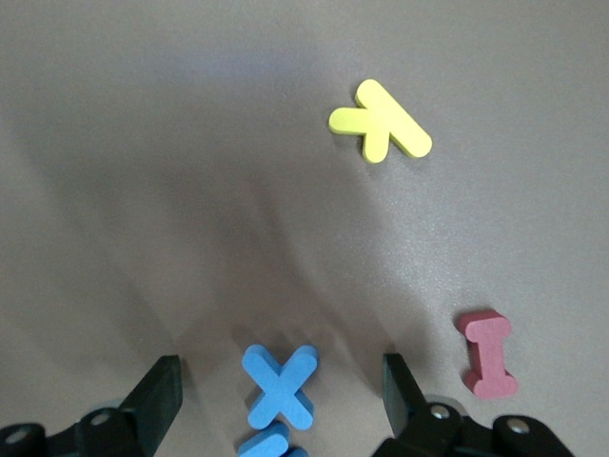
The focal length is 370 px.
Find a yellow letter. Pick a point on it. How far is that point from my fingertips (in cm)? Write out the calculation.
Where the fingertips would meet: pixel (282, 364), depth ≈ 16.4 cm
Yellow letter: pixel (380, 133), depth ≈ 12.9 cm
Forward = object depth - fingertip depth = 12.9 - 16.4 = -3.5 cm
Right of the fingertips ≈ 3.6 cm
Down from the fingertips ≈ -9.3 cm
Straight-line distance = sqrt(forward^2 + right^2 + down^2) = sqrt((-3.5)^2 + 3.6^2 + (-9.3)^2) = 10.6 cm
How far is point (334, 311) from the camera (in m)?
0.14
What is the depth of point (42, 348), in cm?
14.6
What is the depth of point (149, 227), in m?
0.14
